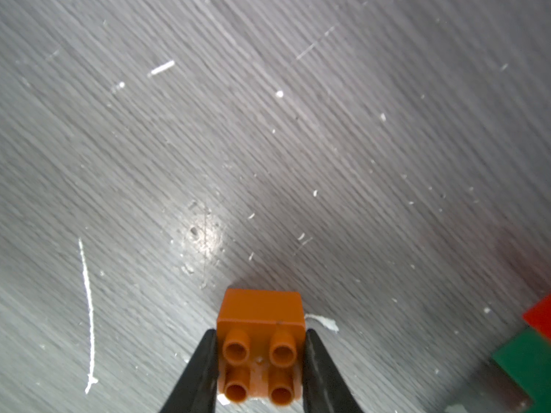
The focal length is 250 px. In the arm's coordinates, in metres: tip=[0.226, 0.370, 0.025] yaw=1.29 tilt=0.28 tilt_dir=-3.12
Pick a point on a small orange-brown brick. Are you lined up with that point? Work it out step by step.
Small orange-brown brick: at (262, 312)
Spot straight below the gripper: (264, 340)
Error right in the picture ≈ 0.000 m
Error up in the picture ≈ 0.015 m
Picture right, in the arm's axes = (cos(yaw), sin(yaw)) = (cos(1.29), sin(1.29)) = (0.277, 0.961)
Picture up, in the arm's axes = (-sin(yaw), cos(yaw)) = (-0.961, 0.277)
Move = error right * picture right + error up * picture up = 0.000 * (0.277, 0.961) + 0.015 * (-0.961, 0.277) = (-0.014, 0.004) m
Goal = tip + move = (0.226, 0.370) + (-0.014, 0.004) = (0.212, 0.374) m
Distance to move = sqrt((-0.014)^2 + 0.004^2) = 0.015 m
Lined up (within 0.02 m)? 0.015 < 0.02, so yes
